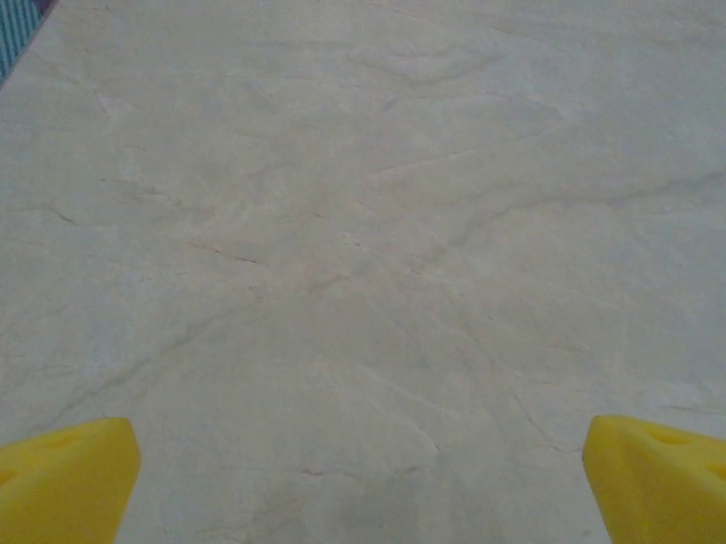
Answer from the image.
What's the camera depth reading for the spot at pixel (317, 227)? Answer: 23.0 centimetres.
Could you tell me how far apart the spot at pixel (589, 444) and the spot at pixel (452, 517) really are? Answer: 9.3 centimetres.
For this image, determine the depth of the spot at pixel (589, 444). Answer: 9.4 centimetres.
